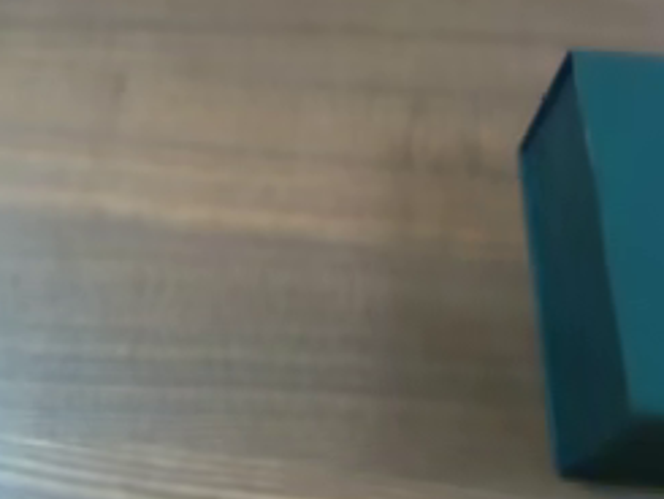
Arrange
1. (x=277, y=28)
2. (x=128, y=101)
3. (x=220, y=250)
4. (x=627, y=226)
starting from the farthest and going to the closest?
(x=277, y=28) → (x=128, y=101) → (x=220, y=250) → (x=627, y=226)

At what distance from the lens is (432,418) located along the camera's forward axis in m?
0.414

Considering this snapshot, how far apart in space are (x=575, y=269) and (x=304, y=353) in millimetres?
127

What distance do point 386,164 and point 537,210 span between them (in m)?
0.081

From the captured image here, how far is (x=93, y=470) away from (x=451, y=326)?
18.3 cm

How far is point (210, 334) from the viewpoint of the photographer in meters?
0.419

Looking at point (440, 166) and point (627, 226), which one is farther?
point (440, 166)

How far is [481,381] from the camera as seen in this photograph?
42.7 centimetres

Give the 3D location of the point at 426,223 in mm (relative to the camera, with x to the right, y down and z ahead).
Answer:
(47, -13, 469)

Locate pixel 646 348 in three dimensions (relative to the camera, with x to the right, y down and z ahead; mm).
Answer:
(117, 37, 354)

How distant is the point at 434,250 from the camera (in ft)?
1.513

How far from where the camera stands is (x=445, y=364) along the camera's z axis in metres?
0.429

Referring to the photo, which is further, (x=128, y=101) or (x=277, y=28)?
(x=277, y=28)

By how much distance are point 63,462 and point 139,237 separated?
4.76 inches

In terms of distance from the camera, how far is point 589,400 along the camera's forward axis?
1.248ft

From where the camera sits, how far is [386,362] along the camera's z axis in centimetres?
42.5

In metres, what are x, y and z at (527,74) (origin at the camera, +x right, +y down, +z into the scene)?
(0.111, -0.101, 0.532)

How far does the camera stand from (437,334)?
437 mm

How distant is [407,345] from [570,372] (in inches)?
2.89

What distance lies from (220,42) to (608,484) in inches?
12.28

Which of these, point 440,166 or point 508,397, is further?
point 440,166

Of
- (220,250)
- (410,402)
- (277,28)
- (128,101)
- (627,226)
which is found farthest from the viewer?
(277,28)

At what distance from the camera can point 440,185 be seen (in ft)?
1.582
